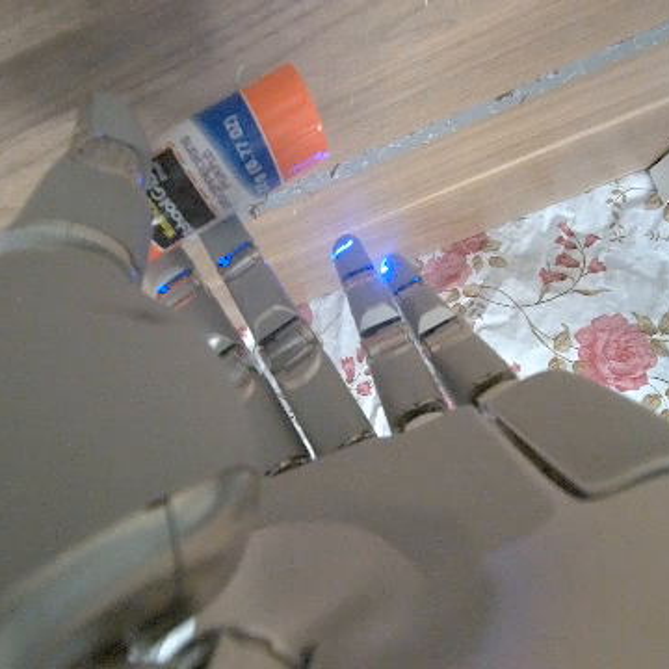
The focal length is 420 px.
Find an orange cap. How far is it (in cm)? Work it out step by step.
Position in the image: (301, 140)
Opposite edges: (263, 133), (315, 108)
Size in pixels = √((315 − 263)² + (133 − 108)²) = 58 px
Actual size ≈ 1.6 cm
Depth = focal length × actual size ÷ size in pixels = 420 × 1.6 ÷ 58 = 11.6 cm
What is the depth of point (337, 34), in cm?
17.1
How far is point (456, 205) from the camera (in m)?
0.394
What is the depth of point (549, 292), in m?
0.470
